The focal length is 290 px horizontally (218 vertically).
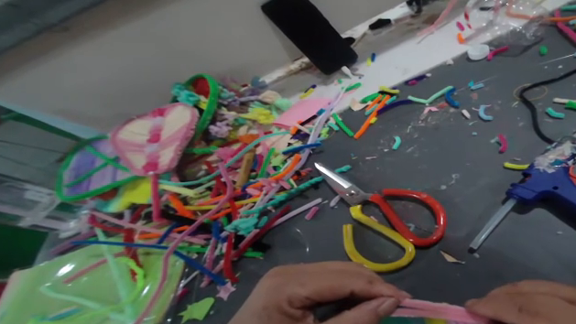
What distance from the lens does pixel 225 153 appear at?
22.05 inches

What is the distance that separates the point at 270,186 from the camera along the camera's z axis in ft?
1.418

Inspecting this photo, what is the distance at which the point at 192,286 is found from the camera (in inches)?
16.36

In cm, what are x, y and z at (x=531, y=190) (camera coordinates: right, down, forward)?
(19.9, 2.9, 19.5)

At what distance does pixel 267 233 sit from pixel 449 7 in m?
0.577

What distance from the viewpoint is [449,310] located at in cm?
14.9

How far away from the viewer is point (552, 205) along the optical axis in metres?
0.189

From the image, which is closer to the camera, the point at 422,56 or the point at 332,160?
the point at 332,160

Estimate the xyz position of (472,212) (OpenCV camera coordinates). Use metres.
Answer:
(0.168, 0.064, 0.241)

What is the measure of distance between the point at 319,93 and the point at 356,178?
0.914ft

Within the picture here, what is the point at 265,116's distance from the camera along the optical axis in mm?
579

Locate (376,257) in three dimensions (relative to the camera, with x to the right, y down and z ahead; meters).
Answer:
(0.079, 0.126, 0.276)

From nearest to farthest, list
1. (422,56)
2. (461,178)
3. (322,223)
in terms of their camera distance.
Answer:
(461,178)
(322,223)
(422,56)

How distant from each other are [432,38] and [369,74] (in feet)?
0.481

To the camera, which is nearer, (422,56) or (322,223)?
(322,223)

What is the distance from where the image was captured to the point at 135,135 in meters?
0.634

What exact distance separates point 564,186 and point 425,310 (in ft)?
0.589

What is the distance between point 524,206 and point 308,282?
20.4 centimetres

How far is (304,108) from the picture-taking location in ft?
1.840

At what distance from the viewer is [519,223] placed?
0.663ft

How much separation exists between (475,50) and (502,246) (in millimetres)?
402

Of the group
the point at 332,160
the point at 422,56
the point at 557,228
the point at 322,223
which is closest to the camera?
the point at 557,228

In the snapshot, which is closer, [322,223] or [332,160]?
[322,223]
